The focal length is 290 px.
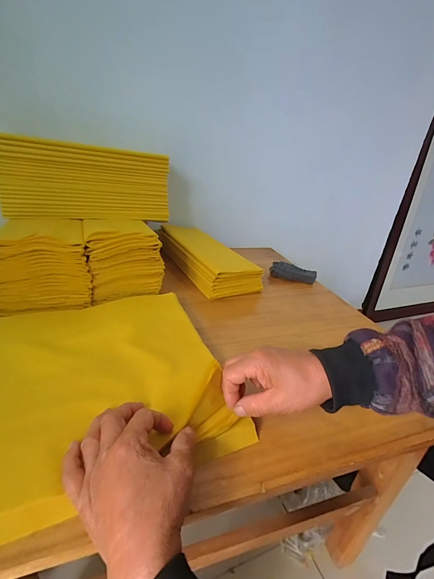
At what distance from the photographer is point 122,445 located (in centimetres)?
23.5

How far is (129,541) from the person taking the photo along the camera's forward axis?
18.9cm

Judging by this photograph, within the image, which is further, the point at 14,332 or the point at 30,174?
the point at 30,174

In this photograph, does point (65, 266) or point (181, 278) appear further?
point (181, 278)

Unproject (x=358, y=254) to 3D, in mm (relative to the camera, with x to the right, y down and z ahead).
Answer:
(622, -154, 1269)

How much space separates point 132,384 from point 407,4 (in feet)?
3.170

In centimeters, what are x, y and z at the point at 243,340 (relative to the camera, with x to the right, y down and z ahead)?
(4.4, 8.4, 47.9)

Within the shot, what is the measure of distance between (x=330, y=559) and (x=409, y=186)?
1.240 metres

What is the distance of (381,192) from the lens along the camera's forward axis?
43.47 inches

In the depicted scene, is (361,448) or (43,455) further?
(361,448)

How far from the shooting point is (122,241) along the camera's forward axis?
479 mm

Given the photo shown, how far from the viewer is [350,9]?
471 mm

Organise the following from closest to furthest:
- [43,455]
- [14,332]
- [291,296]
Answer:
1. [43,455]
2. [14,332]
3. [291,296]

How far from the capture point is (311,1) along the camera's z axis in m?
0.353

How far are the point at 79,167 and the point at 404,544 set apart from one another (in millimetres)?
1037

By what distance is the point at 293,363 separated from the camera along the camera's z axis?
0.937 ft

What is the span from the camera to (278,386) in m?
0.283

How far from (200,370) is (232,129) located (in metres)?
0.581

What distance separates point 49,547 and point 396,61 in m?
1.137

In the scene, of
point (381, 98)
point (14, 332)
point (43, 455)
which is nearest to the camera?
point (43, 455)

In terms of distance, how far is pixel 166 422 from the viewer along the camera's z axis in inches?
11.44

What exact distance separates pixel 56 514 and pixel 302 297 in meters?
0.539

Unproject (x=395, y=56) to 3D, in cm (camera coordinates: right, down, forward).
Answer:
(46.3, -60.3, 74.9)
